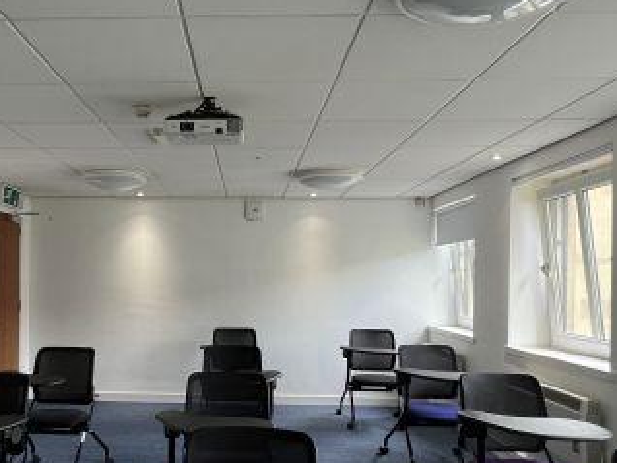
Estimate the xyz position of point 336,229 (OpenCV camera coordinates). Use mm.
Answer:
(283, 10, 6952)

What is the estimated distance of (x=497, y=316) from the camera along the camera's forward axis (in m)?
5.32

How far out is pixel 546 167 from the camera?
15.2 ft

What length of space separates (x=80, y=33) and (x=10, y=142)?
2119mm

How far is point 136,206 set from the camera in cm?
660

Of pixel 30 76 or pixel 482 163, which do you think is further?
pixel 482 163

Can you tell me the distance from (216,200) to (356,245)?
186 centimetres

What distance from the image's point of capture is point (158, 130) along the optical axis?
320 cm

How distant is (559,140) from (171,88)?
3029mm

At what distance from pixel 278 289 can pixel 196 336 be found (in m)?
1.20

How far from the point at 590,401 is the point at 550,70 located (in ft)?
7.12

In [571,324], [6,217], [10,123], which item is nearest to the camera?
[10,123]

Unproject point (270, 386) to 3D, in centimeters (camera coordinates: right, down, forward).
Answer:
(-30, 112, 373)

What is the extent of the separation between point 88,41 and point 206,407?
89.7 inches

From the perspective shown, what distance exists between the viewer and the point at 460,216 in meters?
6.28

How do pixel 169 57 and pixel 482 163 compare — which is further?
pixel 482 163

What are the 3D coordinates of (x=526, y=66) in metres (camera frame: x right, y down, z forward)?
(1.01, -0.78, 2.90)

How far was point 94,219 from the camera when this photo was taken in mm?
6518

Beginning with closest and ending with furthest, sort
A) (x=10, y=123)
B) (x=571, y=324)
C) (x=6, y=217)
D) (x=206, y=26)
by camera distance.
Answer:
(x=206, y=26) → (x=10, y=123) → (x=571, y=324) → (x=6, y=217)

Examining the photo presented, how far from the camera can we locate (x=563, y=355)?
177 inches

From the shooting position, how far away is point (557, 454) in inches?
160

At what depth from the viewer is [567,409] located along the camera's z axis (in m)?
3.97

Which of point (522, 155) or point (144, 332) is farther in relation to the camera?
point (144, 332)
